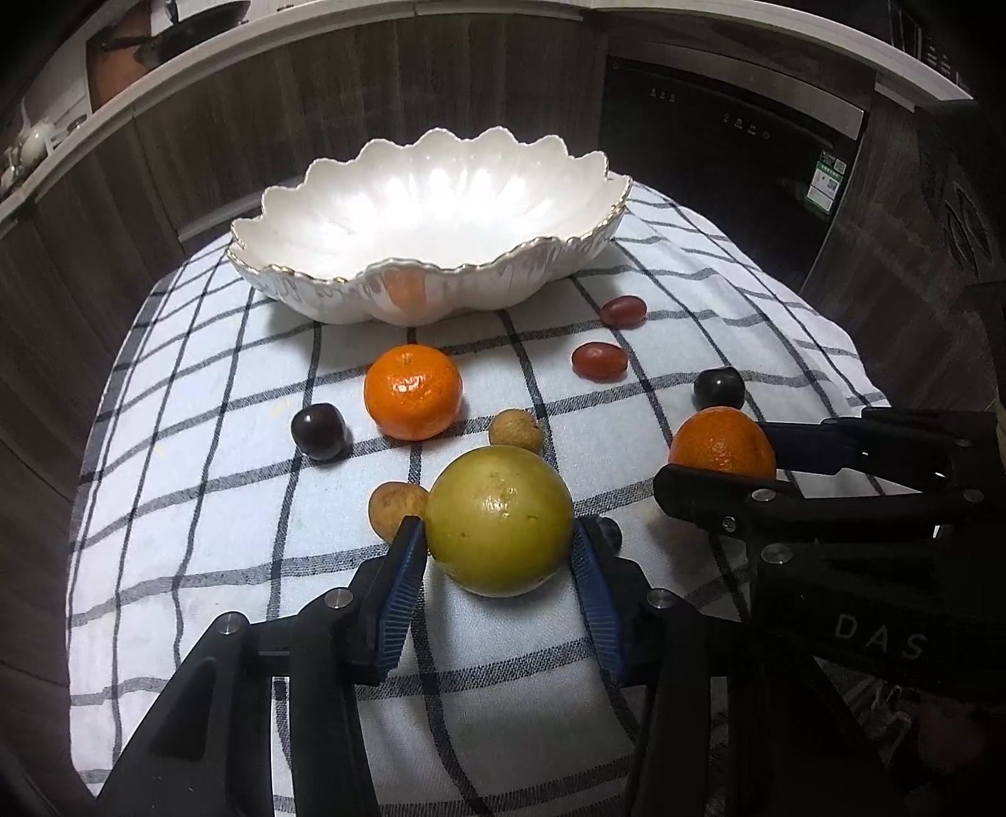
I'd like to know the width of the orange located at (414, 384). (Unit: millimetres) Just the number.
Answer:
42
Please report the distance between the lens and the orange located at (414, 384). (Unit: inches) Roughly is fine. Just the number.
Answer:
6
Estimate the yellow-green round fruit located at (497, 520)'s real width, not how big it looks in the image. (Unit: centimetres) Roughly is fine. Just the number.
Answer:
4
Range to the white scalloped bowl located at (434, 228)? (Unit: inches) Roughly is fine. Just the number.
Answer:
11
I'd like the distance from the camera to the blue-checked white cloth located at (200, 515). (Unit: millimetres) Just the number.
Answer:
150
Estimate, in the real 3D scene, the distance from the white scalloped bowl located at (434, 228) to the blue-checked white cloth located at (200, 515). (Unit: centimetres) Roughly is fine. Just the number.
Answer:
27
